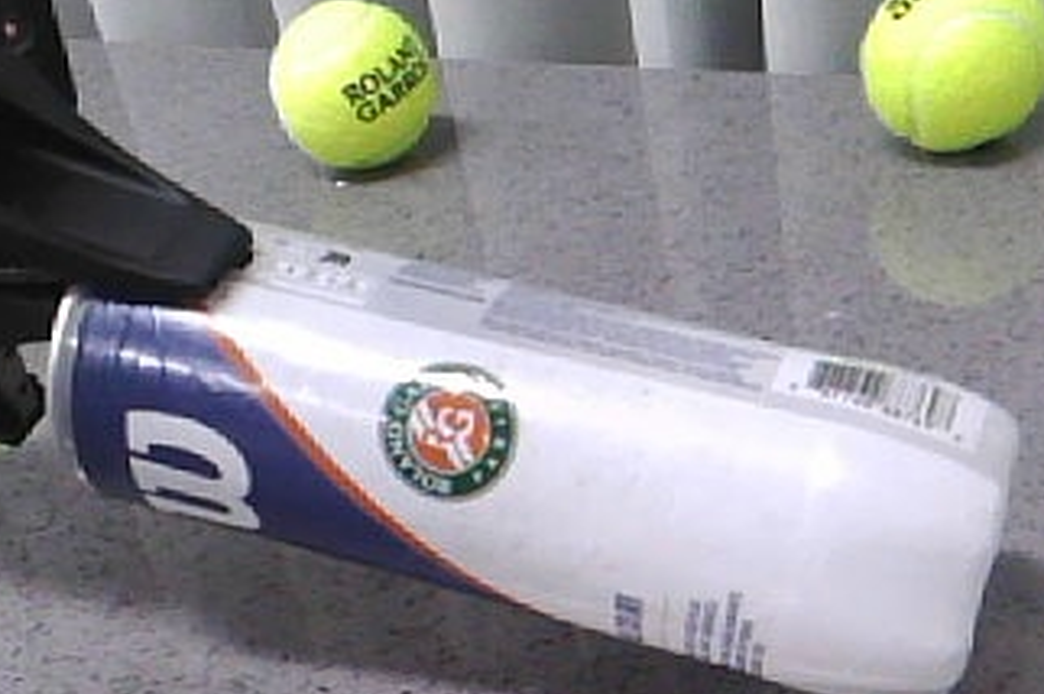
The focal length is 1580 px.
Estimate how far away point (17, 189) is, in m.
0.348
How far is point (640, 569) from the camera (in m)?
0.317
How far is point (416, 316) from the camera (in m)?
0.345
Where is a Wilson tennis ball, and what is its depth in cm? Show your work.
Position in the image: (351, 69)
Edges: (314, 5), (393, 162)
Apparent size = sqrt((393 - 314)^2 + (162 - 5)^2) = 176 px
True size ≈ 6.9 cm
Distance from the camera = focal length * true size / apparent size = 1580 * 6.9 / 176 = 61.9 cm
